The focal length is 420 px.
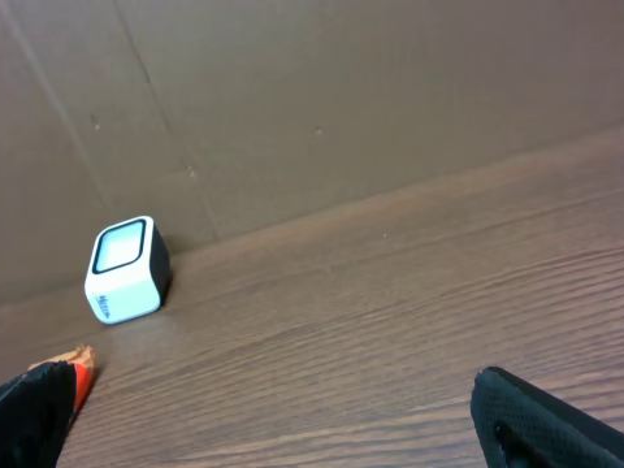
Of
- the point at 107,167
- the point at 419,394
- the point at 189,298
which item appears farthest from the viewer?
the point at 107,167

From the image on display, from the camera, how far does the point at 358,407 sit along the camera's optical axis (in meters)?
0.315

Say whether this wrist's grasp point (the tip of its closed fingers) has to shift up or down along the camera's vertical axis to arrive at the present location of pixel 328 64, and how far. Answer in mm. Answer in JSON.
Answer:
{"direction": "up", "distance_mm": 256}

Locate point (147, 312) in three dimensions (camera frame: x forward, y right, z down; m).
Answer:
(0.517, -0.209, 0.100)

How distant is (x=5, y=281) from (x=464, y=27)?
2.652 feet

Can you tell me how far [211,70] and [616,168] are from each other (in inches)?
19.76

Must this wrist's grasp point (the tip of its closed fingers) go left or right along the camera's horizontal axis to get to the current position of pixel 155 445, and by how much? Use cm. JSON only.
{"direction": "left", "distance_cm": 11.8}

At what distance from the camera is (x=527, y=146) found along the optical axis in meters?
0.613

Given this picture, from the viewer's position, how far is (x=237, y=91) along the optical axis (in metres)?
0.562

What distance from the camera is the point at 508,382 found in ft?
0.281

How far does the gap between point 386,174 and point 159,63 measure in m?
0.350

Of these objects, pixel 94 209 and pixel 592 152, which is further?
pixel 94 209

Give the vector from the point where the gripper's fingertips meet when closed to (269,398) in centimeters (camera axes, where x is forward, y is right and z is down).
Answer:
(25.0, -2.6, 10.1)

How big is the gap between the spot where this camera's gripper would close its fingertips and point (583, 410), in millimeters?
259

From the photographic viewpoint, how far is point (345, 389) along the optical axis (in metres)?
0.332

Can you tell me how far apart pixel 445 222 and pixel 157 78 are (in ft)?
1.361

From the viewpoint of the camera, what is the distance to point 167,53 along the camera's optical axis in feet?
1.761

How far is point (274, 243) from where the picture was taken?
594 millimetres

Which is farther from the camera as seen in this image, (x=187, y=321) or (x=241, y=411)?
(x=187, y=321)

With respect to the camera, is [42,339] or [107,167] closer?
[42,339]

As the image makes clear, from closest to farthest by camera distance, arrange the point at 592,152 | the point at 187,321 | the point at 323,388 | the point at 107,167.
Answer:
the point at 323,388, the point at 187,321, the point at 592,152, the point at 107,167

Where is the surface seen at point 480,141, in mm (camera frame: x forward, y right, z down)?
(607, 232, -129)

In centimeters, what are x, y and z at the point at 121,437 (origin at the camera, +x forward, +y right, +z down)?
(34.7, -16.4, 17.5)

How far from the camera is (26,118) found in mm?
563

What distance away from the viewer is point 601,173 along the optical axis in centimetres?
51.1

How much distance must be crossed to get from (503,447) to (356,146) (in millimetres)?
543

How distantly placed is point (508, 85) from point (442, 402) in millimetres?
449
